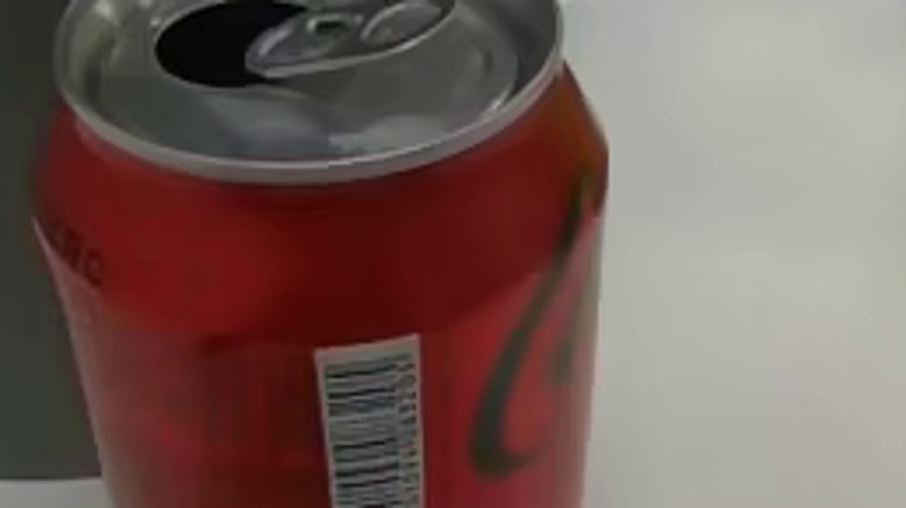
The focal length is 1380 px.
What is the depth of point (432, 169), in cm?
13.3
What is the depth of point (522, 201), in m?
0.14
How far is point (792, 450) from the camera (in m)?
0.27
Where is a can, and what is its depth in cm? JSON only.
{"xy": [323, 271], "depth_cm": 13.3}
